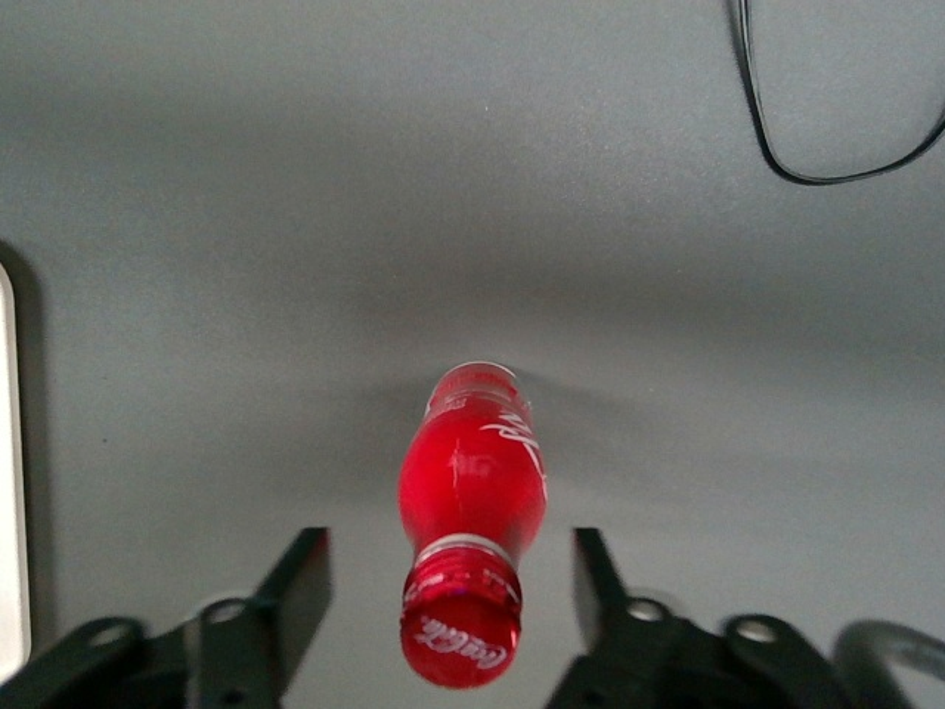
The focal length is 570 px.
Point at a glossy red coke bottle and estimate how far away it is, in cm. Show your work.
Location: (473, 492)
Opposite edges: (404, 527), (541, 524)
Apparent size = √((541 - 404)² + (527 - 524)²) = 137 px
Real size ≈ 4.2 cm
Distance = focal length × real size / apparent size = 570 × 4.2 / 137 = 17.5 cm
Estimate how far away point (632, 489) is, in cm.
31.2
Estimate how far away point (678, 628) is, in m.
0.10
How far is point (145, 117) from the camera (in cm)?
28.4
